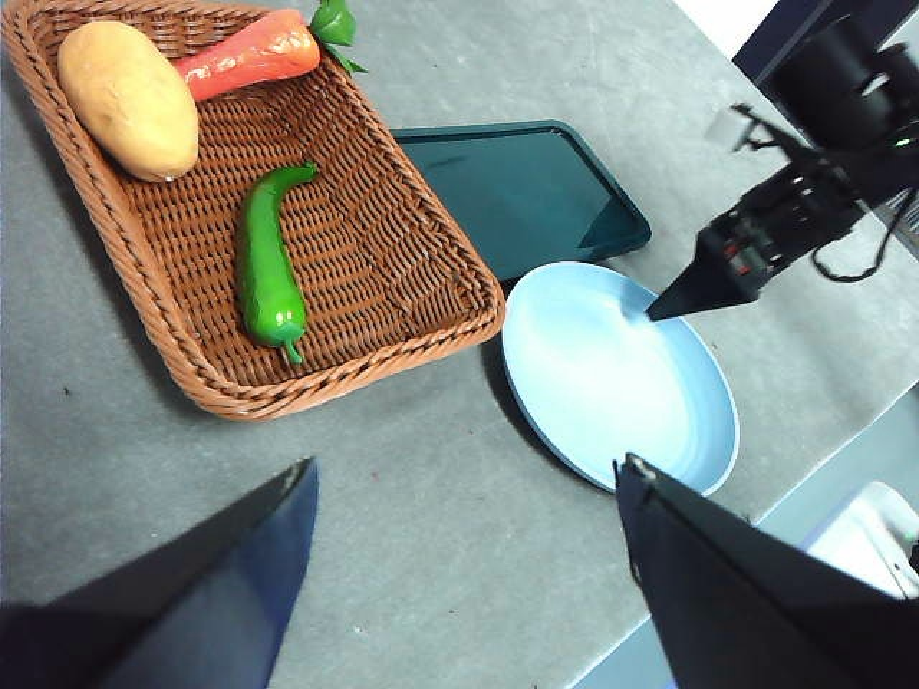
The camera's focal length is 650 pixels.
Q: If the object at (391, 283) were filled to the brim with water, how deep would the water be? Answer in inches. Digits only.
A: 2.1
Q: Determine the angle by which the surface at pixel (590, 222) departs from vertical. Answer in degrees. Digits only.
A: 90
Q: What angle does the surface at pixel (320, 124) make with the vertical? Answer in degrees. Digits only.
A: 26
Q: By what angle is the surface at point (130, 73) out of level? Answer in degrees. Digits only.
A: 19
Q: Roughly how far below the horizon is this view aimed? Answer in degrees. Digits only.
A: 47
